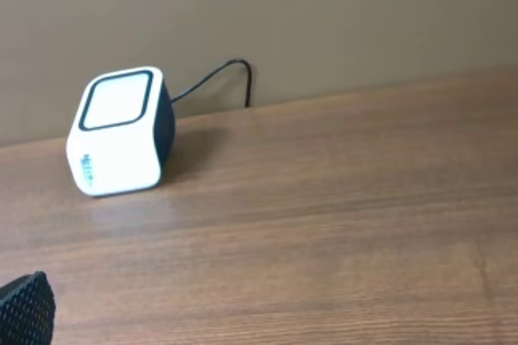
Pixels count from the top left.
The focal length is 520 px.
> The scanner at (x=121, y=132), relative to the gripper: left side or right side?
With the gripper as reference, the scanner at (x=121, y=132) sits to the left.
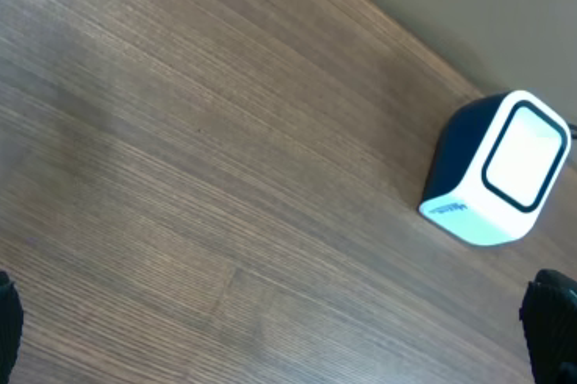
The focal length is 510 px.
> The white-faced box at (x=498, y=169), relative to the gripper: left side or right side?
With the gripper as reference, the white-faced box at (x=498, y=169) sits to the right.
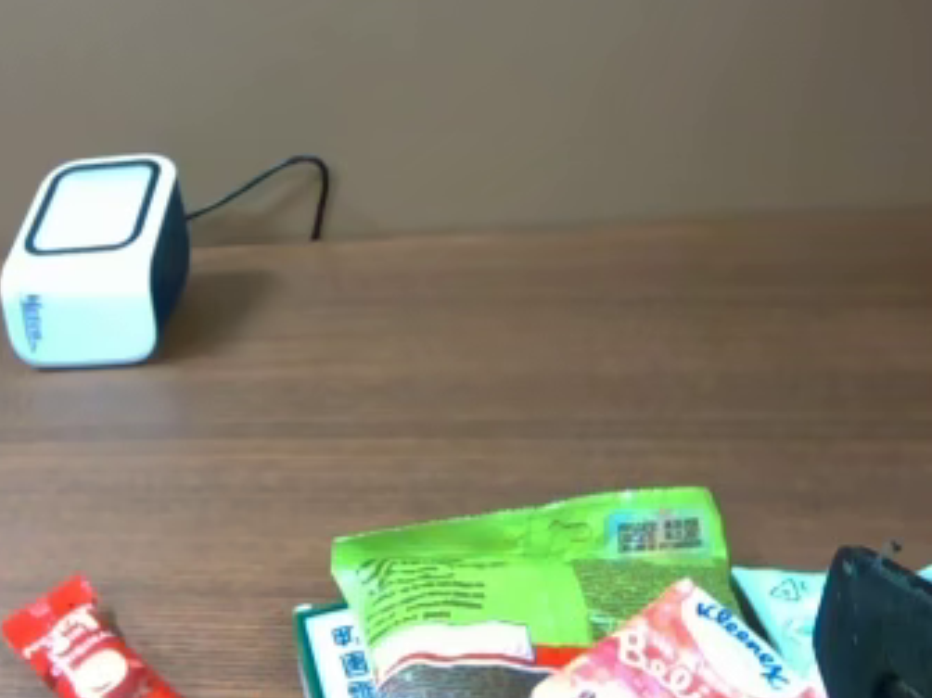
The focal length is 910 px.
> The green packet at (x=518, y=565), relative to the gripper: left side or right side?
With the gripper as reference, the green packet at (x=518, y=565) sits to the right.
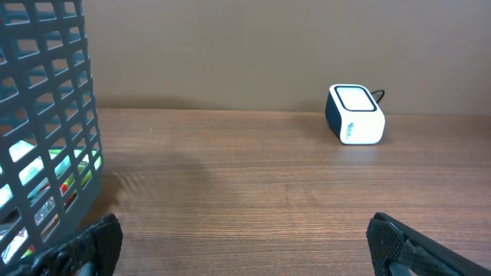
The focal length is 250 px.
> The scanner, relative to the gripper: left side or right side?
With the gripper as reference, the scanner sits to the right.
